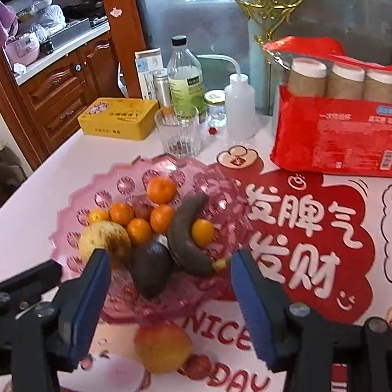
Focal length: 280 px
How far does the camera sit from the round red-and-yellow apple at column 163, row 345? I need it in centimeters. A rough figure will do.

It's 26cm away.

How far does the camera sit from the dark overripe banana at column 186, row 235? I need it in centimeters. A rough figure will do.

It's 36cm away.

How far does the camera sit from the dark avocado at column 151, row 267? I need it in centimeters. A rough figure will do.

It's 33cm away.

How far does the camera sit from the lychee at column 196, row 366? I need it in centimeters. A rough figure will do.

It's 27cm away.

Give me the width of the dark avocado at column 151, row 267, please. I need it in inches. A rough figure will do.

I'd say 2in.

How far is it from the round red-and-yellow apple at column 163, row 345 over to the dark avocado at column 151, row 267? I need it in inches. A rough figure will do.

Straight line: 4in.

